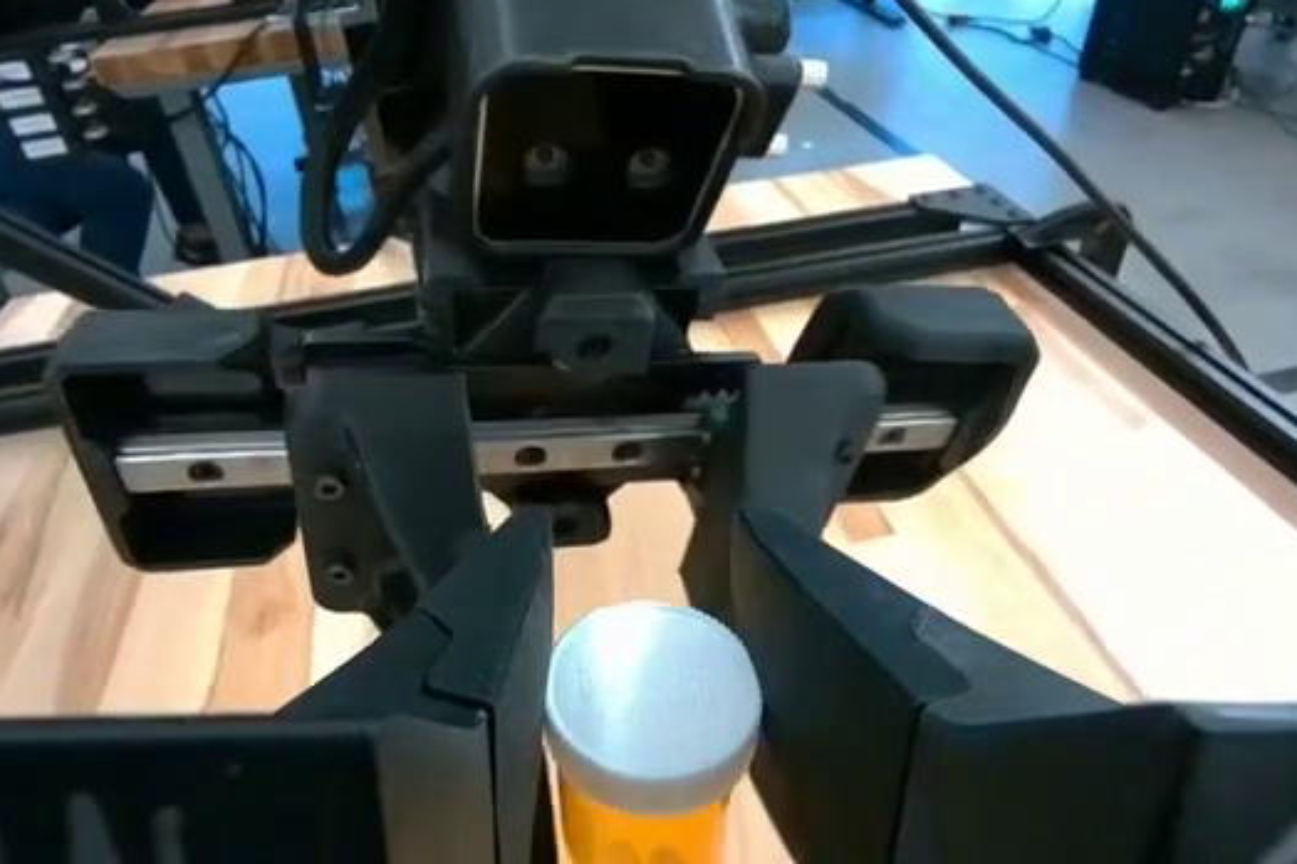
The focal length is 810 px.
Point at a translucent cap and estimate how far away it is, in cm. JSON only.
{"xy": [654, 694], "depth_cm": 8.9}
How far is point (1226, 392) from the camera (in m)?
0.397
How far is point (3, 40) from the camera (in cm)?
134.8
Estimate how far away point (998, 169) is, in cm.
254.5
